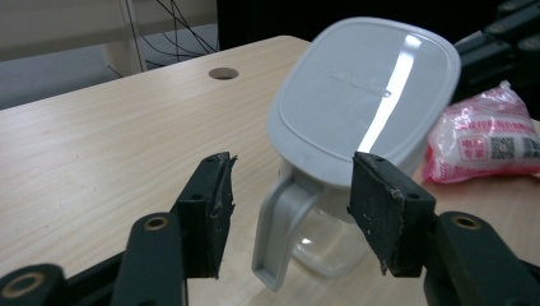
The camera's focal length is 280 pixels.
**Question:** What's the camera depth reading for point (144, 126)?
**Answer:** The depth is 12.9 inches.

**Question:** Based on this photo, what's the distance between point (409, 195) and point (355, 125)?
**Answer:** About 3.0 inches.

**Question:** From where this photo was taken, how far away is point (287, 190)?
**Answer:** About 5.6 inches from the camera.

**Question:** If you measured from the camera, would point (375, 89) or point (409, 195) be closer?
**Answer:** It looks like point (409, 195) is nearer.

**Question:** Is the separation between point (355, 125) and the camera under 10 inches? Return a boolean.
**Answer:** true

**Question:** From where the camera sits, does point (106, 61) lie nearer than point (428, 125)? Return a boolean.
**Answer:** false

